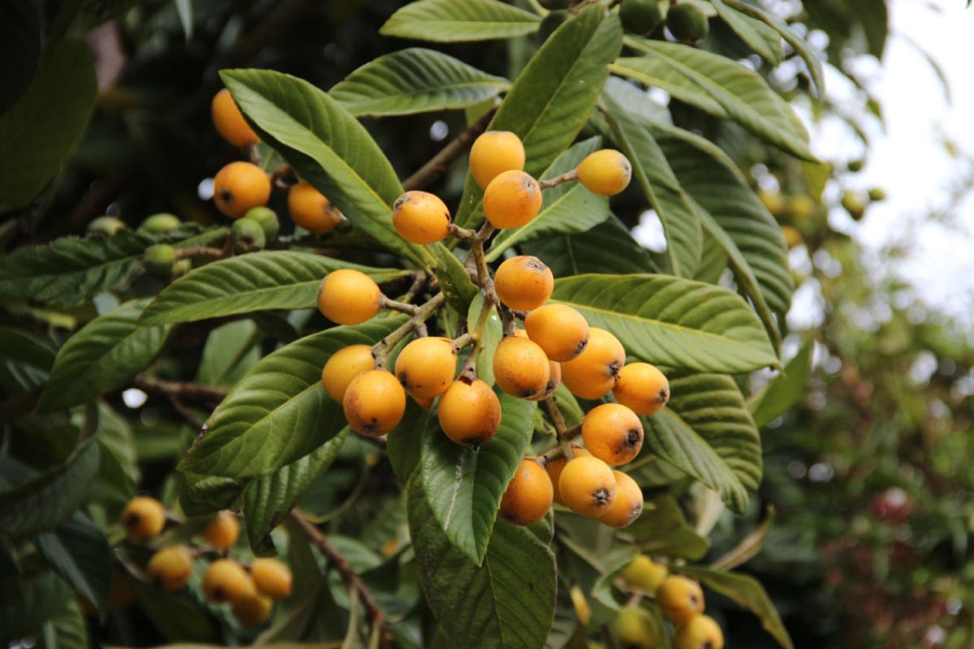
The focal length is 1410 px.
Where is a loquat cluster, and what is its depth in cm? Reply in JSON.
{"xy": [219, 570], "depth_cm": 114.4}
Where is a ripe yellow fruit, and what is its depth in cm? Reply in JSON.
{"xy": [527, 494], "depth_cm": 71.8}
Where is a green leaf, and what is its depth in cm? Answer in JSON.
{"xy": [250, 285], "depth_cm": 79.6}
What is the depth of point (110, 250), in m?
0.913
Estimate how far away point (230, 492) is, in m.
0.794
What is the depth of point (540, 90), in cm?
81.3
